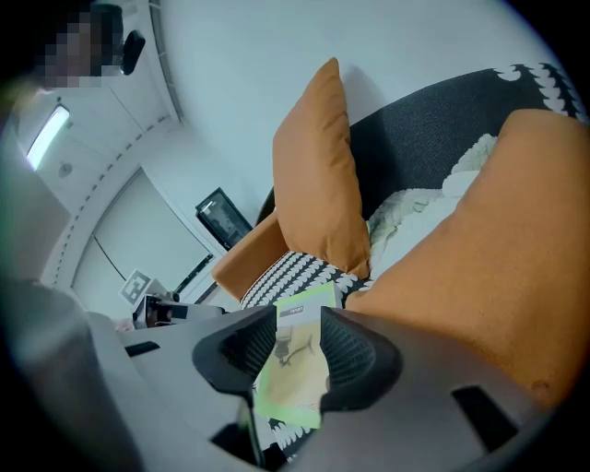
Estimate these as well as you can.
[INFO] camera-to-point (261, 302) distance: 0.439 metres
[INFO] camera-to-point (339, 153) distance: 0.230 metres
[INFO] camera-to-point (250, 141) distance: 0.867 metres
